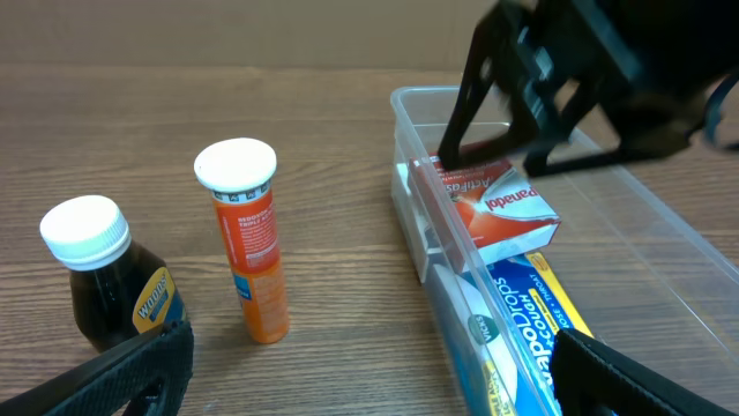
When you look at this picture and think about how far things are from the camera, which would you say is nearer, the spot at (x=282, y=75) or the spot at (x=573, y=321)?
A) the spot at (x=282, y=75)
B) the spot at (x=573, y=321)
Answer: B) the spot at (x=573, y=321)
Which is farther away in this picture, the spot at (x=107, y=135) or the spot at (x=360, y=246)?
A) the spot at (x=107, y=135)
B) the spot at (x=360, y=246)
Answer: A) the spot at (x=107, y=135)
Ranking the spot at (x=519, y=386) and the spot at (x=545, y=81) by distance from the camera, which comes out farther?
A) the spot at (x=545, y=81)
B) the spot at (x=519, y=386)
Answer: B) the spot at (x=519, y=386)
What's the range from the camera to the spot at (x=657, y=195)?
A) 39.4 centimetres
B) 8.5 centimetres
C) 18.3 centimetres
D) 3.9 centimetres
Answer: A) 39.4 centimetres
